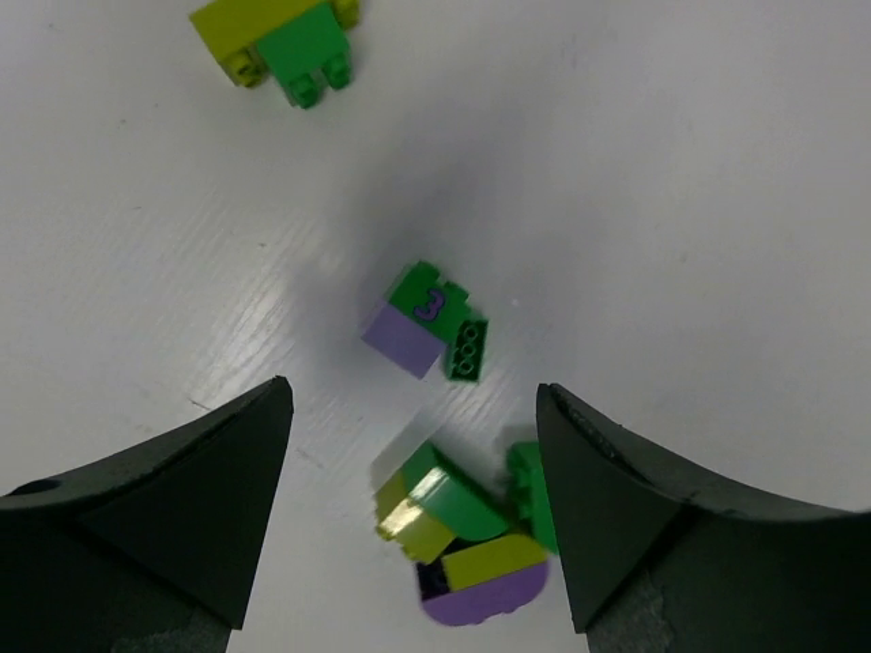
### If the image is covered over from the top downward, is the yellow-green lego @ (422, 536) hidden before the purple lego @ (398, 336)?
no

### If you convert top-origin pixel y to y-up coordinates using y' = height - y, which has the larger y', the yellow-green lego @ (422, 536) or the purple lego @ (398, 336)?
the purple lego

